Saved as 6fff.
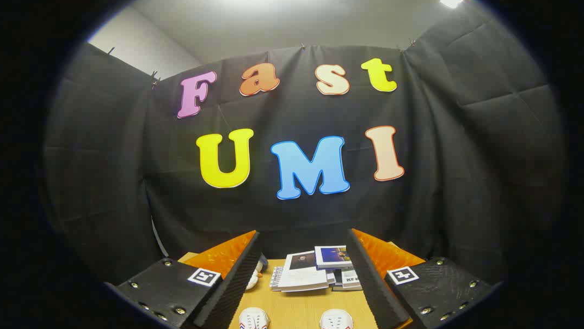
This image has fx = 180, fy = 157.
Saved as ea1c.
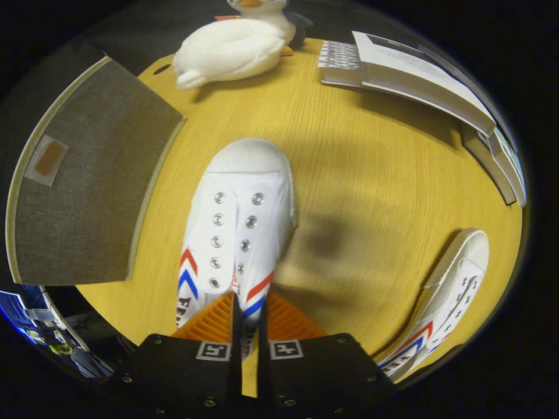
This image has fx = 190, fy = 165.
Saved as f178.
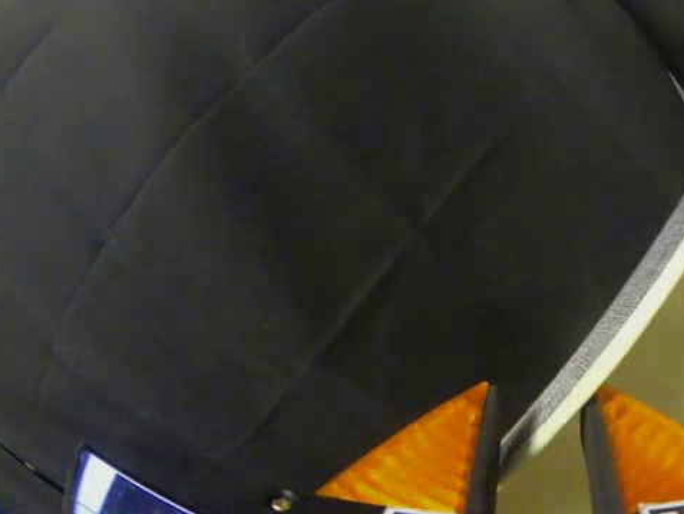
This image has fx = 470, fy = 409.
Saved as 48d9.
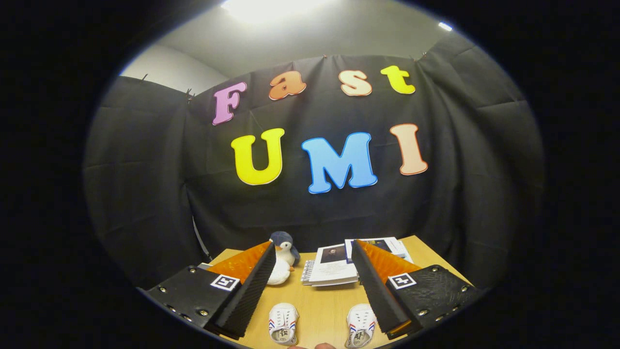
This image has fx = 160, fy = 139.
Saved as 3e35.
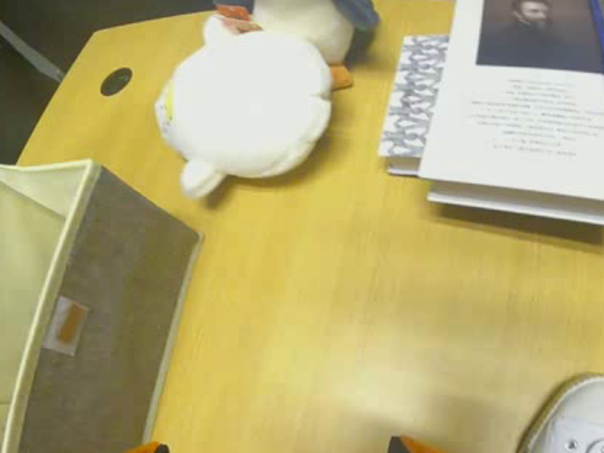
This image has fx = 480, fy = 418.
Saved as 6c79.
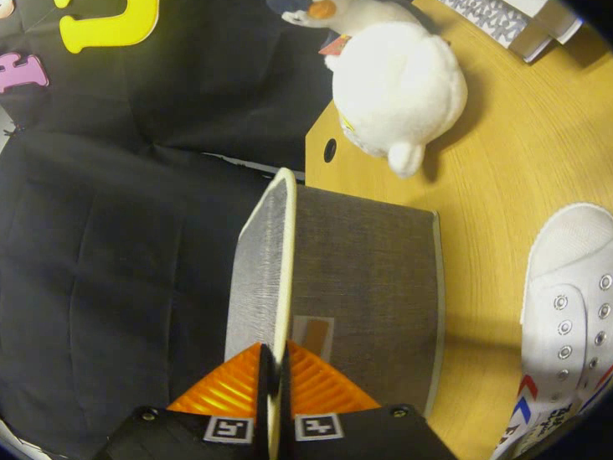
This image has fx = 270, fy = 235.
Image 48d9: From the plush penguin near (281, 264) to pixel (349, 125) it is 81.0 cm.
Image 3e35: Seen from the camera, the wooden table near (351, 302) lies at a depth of 39.4 cm.
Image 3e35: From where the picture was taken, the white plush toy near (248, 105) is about 38.0 cm away.
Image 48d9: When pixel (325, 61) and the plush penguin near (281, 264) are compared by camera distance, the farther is pixel (325, 61).
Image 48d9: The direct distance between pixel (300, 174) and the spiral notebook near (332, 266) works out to 52.5 cm.
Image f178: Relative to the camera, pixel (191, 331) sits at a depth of 76.9 cm.
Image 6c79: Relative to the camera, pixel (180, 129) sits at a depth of 81.0 cm.
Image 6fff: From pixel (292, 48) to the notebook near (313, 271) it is 137.7 cm.
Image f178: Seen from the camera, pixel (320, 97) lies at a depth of 69.5 cm.
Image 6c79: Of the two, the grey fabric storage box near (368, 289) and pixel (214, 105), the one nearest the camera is the grey fabric storage box near (368, 289).
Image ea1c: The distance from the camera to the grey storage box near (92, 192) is 11.1 cm.
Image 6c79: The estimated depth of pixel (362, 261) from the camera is 19.0 cm.
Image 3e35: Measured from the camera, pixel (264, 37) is 38.7 cm away.
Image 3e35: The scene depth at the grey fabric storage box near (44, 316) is 27.3 cm.
